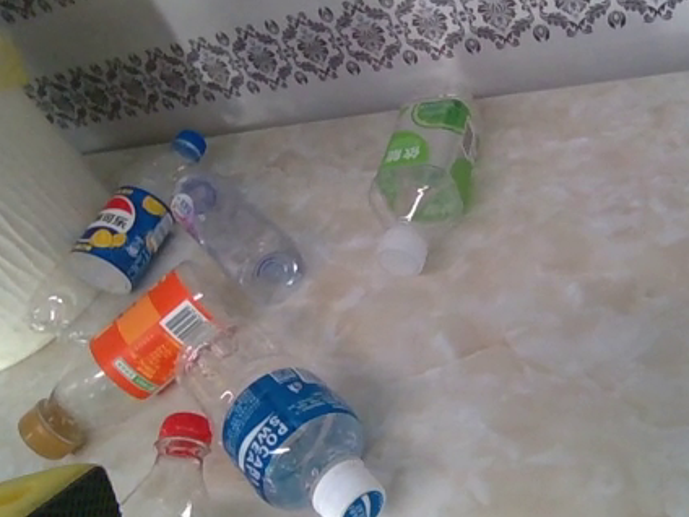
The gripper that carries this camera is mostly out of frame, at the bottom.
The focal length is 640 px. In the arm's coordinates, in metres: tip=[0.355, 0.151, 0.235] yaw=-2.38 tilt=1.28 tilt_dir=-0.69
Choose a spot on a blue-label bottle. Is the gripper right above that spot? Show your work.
Blue-label bottle: pixel (296, 439)
Spot straight below the gripper: below the image
Error right in the image ~ -0.132 m
Error up in the image ~ 0.121 m
Image right, in the arm's axes = (cos(yaw), sin(yaw)) = (cos(-2.38), sin(-2.38)) = (-0.724, -0.690)
Image up, in the arm's axes = (-sin(yaw), cos(yaw)) = (0.690, -0.724)
Move = error right * image right + error up * image up = -0.132 * (-0.724, -0.690) + 0.121 * (0.690, -0.724) = (0.179, 0.003) m
New position = tip + move = (0.355, 0.151) + (0.179, 0.003) = (0.534, 0.154) m
Length of the move = sqrt(0.179**2 + 0.003**2) = 0.179 m
Lined up (within 0.02 m)? 0.179 >= 0.02, so no
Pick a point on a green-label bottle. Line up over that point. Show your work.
Green-label bottle: pixel (426, 166)
Spot straight below the gripper: below the image
Error right in the image ~ -0.060 m
Error up in the image ~ 0.309 m
Image right, in the arm's axes = (cos(yaw), sin(yaw)) = (cos(-2.38), sin(-2.38)) = (-0.724, -0.690)
Image up, in the arm's axes = (-sin(yaw), cos(yaw)) = (0.690, -0.724)
Move = error right * image right + error up * image up = -0.060 * (-0.724, -0.690) + 0.309 * (0.690, -0.724) = (0.257, -0.182) m
New position = tip + move = (0.355, 0.151) + (0.257, -0.182) = (0.612, -0.031) m
Length of the move = sqrt(0.257**2 + (-0.182)**2) = 0.315 m
Lined up already (within 0.02 m)? 0.315 >= 0.02, so no
